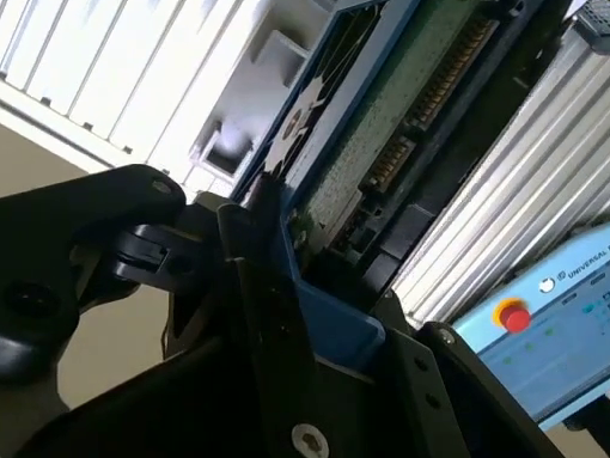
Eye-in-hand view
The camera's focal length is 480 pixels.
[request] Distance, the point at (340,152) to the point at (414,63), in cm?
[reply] About 3.1 centimetres apart.
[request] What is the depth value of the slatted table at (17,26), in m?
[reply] 0.392 metres.
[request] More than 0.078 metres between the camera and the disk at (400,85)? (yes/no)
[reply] Yes.
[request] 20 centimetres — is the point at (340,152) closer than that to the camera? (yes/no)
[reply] Yes.
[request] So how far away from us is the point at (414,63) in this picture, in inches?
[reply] It's roughly 4.9 inches from the lens.
